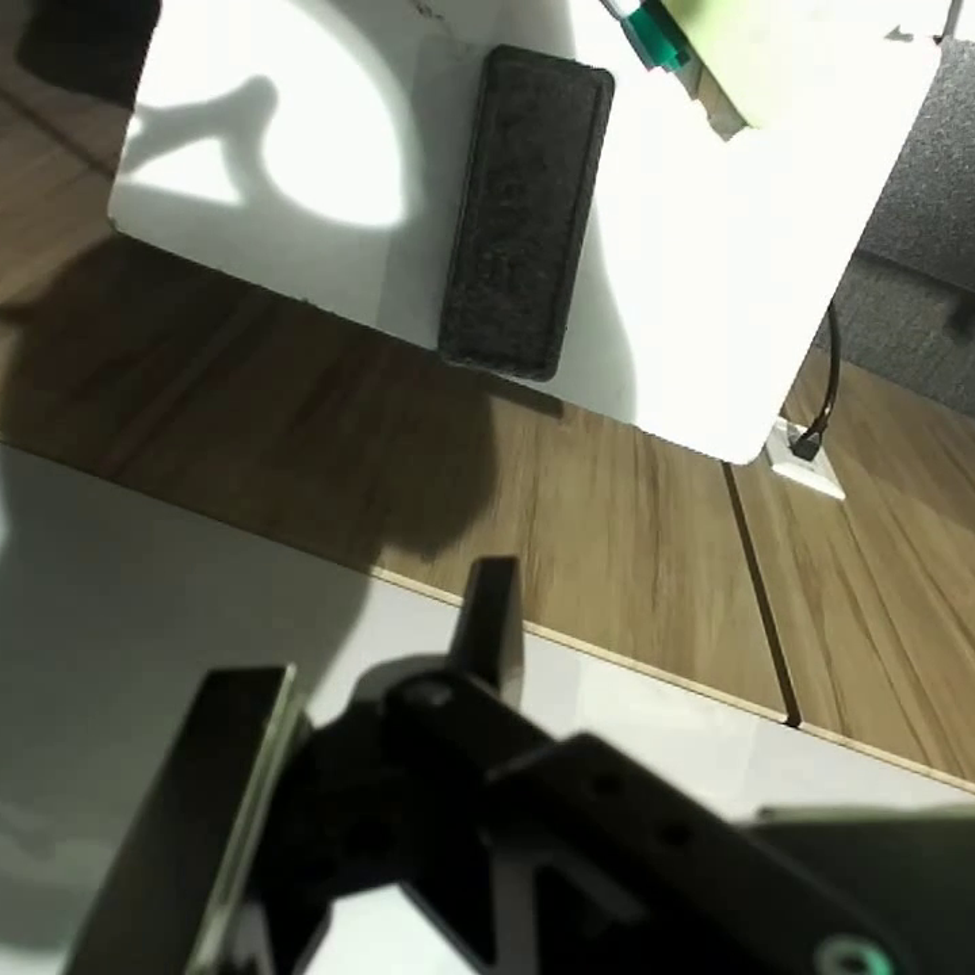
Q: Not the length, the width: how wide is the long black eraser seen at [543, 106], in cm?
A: 5.0 cm
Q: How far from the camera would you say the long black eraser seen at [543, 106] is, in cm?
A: 39.3 cm
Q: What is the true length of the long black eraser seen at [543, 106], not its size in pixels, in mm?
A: 126 mm
